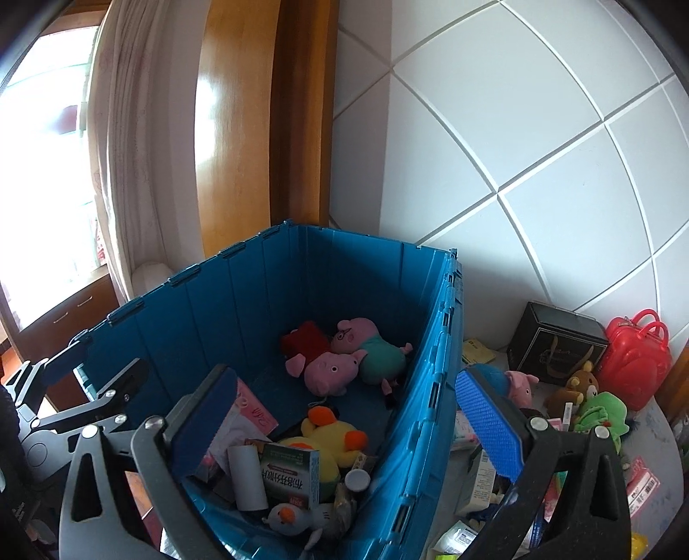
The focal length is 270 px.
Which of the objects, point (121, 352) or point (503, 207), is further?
point (503, 207)

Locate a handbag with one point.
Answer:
(635, 358)

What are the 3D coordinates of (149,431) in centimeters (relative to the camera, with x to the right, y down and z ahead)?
(-6.5, 4.7, 6.1)

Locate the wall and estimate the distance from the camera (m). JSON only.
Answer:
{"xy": [517, 151], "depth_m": 0.474}

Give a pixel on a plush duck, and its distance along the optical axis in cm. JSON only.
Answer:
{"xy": [332, 440], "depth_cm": 38.6}

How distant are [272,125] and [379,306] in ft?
1.717

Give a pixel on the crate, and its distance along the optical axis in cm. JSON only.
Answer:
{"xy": [215, 302], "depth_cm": 43.3}

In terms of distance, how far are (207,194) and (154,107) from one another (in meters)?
0.816

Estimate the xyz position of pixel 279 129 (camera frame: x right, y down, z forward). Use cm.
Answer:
(-16.3, -40.9, 56.1)

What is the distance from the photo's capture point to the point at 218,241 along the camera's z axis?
757 mm

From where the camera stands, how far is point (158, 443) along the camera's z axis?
5.8cm

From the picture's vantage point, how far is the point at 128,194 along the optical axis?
0.876 m

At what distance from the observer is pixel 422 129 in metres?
0.546

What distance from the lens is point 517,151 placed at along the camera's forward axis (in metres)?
0.473

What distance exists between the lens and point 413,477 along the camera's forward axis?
136 mm

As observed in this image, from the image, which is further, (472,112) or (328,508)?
(472,112)

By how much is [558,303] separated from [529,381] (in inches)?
10.68

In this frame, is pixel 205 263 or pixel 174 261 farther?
pixel 174 261

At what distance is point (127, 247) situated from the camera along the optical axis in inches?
36.53

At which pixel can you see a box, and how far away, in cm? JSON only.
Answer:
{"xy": [556, 345], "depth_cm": 50.4}

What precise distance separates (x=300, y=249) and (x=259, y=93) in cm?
42.5

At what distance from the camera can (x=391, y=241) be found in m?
0.566
